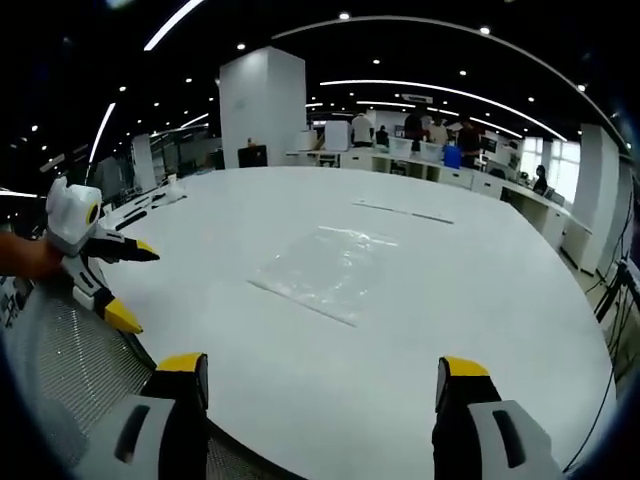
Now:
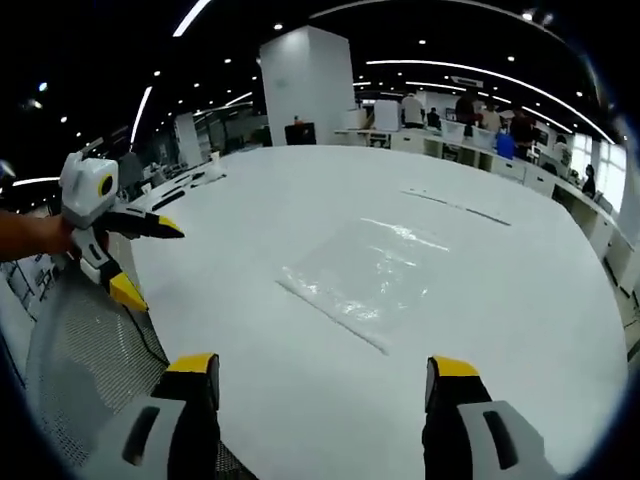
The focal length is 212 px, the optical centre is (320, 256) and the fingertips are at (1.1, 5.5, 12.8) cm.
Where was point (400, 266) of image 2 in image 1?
[358, 261]
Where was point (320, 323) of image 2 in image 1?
[293, 310]
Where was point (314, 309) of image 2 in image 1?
[285, 300]
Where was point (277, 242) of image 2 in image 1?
[244, 250]
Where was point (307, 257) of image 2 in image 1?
[274, 260]
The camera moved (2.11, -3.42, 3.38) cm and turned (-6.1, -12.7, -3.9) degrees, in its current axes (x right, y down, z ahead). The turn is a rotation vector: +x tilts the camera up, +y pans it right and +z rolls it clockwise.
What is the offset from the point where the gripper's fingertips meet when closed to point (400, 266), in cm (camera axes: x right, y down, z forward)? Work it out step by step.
Same point in image 1: (358, 261)
Lens distortion: small
With the camera's turn undone = (358, 261) rotated by (6.1, 12.7, 3.9) degrees = (410, 242)
Shift in y = 242 - 266 = -24 px
Pixels from centre = 242 - 256 = -14 px
Depth = (focal length * move down - pixels from centre * move ahead) / shift = (212 * (-3.42) - (-14) * 3.38) / (-24) = (-725.04 - (-47.32)) / (-24) = -677.72 / (-24) = 28.2 cm
Right of the camera ≈ 11.2 cm
Down from the camera ≈ 1.4 cm
Offset = (right, down, depth) - fingertips = (11.2, 1.4, 28.2) - (1.1, 5.5, 12.8) = (10.1, -4.1, 15.4) cm
If I closed now, would that point be between the fingertips? no
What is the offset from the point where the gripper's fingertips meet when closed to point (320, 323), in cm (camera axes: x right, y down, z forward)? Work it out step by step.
Same point in image 1: (293, 310)
Lens distortion: small
With the camera's turn undone = (293, 310) rotated by (6.1, 12.7, 3.9) degrees = (338, 286)
Shift in y = 286 - 323 = -37 px
Pixels from centre = 286 - 256 = 30 px
Depth = (focal length * move down - pixels from centre * move ahead) / shift = (212 * (-3.42) - 30 * 3.38) / (-37) = (-725.04 - 101.4) / (-37) = -826.44 / (-37) = 22.3 cm
Right of the camera ≈ 0.0 cm
Down from the camera ≈ 7.3 cm
Offset = (right, down, depth) - fingertips = (0.0, 7.3, 22.3) - (1.1, 5.5, 12.8) = (-1.1, 1.8, 9.5) cm
If I closed now, would that point be between the fingertips? no
